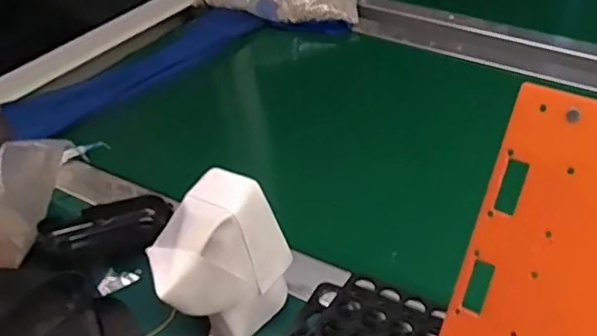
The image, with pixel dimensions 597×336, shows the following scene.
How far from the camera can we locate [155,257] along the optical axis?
0.439 metres

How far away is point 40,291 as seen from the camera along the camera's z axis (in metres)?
0.484

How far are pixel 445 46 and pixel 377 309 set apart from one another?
48.2 cm

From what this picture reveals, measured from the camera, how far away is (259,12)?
35.76 inches

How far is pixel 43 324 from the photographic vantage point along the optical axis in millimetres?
465

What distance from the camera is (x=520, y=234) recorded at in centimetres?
30.8

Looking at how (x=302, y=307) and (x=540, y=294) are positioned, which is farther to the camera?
(x=302, y=307)

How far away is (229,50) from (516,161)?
0.635 metres

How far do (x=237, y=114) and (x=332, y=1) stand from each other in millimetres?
221

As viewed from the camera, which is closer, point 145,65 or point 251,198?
point 251,198

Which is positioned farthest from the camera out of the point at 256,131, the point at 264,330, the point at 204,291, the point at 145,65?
the point at 256,131

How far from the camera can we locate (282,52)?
3.047ft

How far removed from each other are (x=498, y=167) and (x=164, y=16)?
760 mm

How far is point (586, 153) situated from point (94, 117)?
613mm

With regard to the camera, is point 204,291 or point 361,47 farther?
point 361,47

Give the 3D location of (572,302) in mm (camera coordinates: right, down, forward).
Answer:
(148, 72, 295)

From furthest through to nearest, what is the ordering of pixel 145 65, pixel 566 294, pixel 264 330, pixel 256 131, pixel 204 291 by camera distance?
pixel 256 131
pixel 145 65
pixel 264 330
pixel 204 291
pixel 566 294

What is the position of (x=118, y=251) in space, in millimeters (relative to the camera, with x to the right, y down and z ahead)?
(-158, 77, 562)

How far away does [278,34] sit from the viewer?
0.912m

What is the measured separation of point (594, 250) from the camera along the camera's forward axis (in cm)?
29.0

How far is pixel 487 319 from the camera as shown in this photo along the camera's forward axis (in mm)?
315

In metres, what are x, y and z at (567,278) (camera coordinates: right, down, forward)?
(0.145, 0.059, 0.296)

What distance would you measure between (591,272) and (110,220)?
435 millimetres
